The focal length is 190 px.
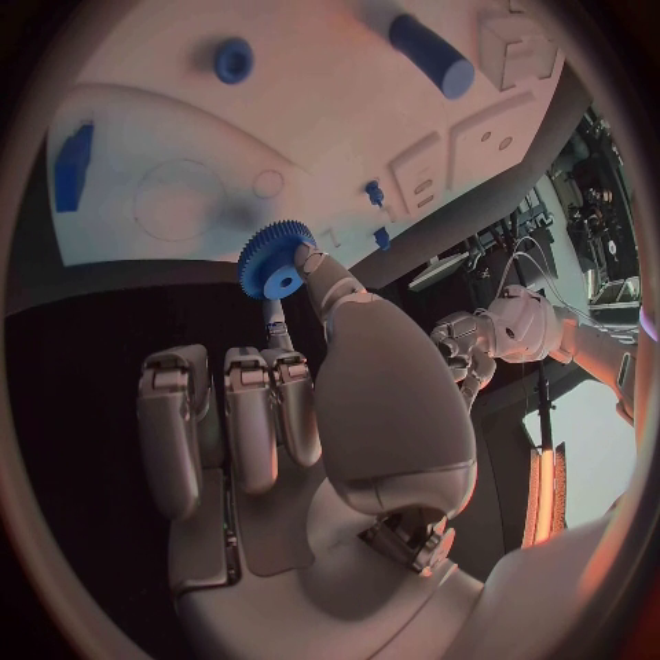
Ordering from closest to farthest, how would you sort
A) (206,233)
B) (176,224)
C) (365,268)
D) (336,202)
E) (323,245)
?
(176,224), (206,233), (336,202), (323,245), (365,268)

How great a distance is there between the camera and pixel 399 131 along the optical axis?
10.2 cm

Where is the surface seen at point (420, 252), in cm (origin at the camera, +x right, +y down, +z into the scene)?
(26.4, -17.4, 45.7)

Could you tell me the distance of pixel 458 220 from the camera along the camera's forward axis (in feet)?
1.060

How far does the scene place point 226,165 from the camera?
0.084 meters

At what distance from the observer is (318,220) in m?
0.180

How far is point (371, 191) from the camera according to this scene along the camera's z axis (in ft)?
0.503

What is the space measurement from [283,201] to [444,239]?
0.488 metres

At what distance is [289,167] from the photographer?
107 millimetres

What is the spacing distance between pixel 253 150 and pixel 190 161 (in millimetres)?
37

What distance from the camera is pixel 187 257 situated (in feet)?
0.434

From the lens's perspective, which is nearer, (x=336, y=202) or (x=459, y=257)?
(x=336, y=202)

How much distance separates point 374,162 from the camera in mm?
129

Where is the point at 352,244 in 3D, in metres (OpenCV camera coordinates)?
(0.041, -0.104, 0.263)

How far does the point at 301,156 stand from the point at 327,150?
1.8 centimetres

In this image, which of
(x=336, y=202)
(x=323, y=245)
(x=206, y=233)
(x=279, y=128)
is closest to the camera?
(x=279, y=128)

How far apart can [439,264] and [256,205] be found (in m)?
1.613

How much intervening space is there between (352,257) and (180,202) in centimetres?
27.1

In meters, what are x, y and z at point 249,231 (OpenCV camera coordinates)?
(-0.067, -0.071, 0.148)

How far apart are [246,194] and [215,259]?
0.232 feet

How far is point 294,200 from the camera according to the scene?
0.139m

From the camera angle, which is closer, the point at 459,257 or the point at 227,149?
the point at 227,149

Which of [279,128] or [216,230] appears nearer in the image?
[279,128]
